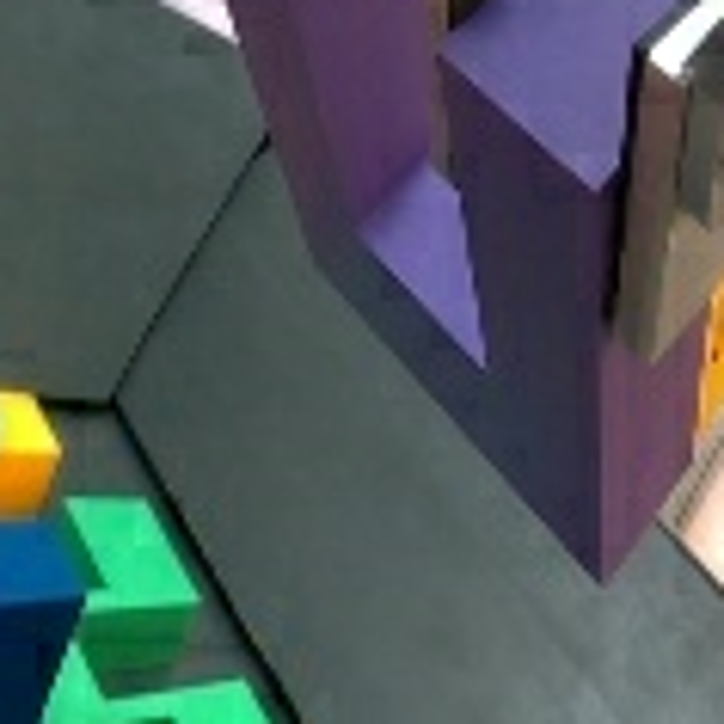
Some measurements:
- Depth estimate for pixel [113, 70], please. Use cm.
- 62.8 cm.
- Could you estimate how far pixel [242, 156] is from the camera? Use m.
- Around 0.701 m.
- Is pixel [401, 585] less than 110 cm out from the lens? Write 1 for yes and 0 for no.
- 1
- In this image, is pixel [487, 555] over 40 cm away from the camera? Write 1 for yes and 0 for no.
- 1
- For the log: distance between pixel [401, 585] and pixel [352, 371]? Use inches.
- ~4.6 in
